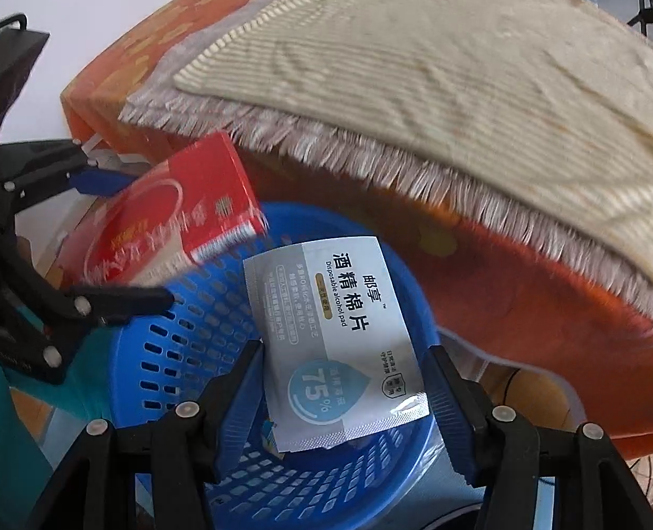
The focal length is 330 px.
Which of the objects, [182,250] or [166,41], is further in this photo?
[166,41]

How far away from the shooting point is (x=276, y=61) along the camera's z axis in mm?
244

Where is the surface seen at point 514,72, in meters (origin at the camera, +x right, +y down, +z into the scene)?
(0.145, -0.152, 0.190)

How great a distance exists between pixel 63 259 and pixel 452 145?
24.6 centimetres

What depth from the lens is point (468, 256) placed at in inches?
7.06

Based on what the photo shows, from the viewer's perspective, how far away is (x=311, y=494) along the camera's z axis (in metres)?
0.230

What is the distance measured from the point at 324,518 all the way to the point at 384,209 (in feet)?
0.657

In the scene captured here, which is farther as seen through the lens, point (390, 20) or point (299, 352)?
point (390, 20)

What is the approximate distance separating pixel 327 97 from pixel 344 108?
0.063 feet

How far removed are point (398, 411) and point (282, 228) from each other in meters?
0.185

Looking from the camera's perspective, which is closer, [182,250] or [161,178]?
[182,250]

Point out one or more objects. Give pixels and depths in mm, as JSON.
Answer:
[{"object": "wide bed", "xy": [445, 70], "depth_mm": 200}, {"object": "flat grey-white foil alcohol-pad sachet", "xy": [334, 345], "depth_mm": 115}, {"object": "round blue perforated plastic basket", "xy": [192, 349], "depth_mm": 318}]

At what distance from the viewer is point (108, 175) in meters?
0.164

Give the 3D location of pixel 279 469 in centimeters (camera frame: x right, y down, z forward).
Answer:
(-5.6, 23.2, 31.5)

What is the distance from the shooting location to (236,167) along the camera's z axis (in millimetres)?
156

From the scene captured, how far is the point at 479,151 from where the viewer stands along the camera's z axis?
167mm

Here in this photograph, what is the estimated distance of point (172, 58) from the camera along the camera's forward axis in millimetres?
303

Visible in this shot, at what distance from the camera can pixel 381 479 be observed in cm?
16.3
